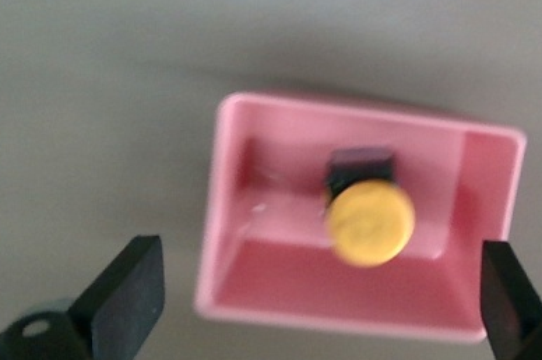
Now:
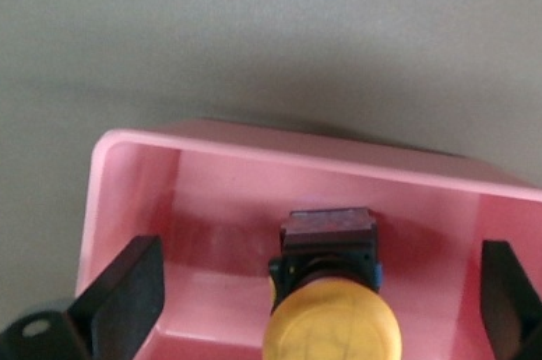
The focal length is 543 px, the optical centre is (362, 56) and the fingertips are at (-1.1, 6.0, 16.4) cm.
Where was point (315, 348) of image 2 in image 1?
[360, 221]
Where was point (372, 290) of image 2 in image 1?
[393, 187]
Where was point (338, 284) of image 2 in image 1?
[373, 183]
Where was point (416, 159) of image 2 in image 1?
[418, 111]
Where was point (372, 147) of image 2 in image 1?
[388, 103]
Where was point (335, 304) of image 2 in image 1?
[371, 196]
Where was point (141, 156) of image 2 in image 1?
[245, 111]
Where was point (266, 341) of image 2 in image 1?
[331, 218]
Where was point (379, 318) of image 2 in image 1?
[398, 204]
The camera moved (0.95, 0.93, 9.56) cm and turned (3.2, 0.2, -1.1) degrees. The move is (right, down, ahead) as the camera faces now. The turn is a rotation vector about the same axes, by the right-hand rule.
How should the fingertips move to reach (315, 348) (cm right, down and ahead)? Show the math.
In image 1: (360, 221)
Lens distortion: small
Corrected for the turn = (360, 221) rotated by (-3.2, -0.2, 1.1) degrees = (355, 255)
Shift in y = 255 - 348 = -93 px
Pixels from centre = 255 - 56 = 199 px
Depth = (focal length * move down - pixels from centre * move ahead) / shift = (543 * 0.93 - 199 * 9.56) / (-93) = (504.99 - 1902.44) / (-93) = -1397.45 / (-93) = 15.0 cm
Right of the camera = (x - centre x) * depth / focal length = (315 - 362) * 15.0 / 543 = -1.3 cm
Down from the camera = (y - centre y) * depth / focal length = (348 - 56) * 15.0 / 543 = 8.1 cm
Offset = (right, down, depth) - fingertips = (-1.3, 8.1, 15.0) - (-1.1, 6.0, 16.4) = (-0.2, 2.1, -1.4) cm
Is that point where the fingertips would close? no
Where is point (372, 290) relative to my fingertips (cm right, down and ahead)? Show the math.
In image 1: (393, 187)
Lens distortion: small
Corrected for the turn = (393, 187) rotated by (-3.2, -0.2, 1.1) degrees = (389, 220)
Shift in y = 220 - 290 = -70 px
Pixels from centre = 220 - 56 = 164 px
Depth = (focal length * move down - pixels from centre * move ahead) / shift = (543 * 0.93 - 164 * 9.56) / (-70) = (504.99 - 1567.84) / (-70) = -1062.85 / (-70) = 15.2 cm
Right of the camera = (x - centre x) * depth / focal length = (372 - 362) * 15.2 / 543 = 0.3 cm
Down from the camera = (y - centre y) * depth / focal length = (290 - 56) * 15.2 / 543 = 6.6 cm
Offset = (right, down, depth) - fingertips = (0.3, 6.6, 15.2) - (-1.1, 6.0, 16.4) = (1.4, 0.6, -1.2) cm
Is that point where the fingertips would close? yes
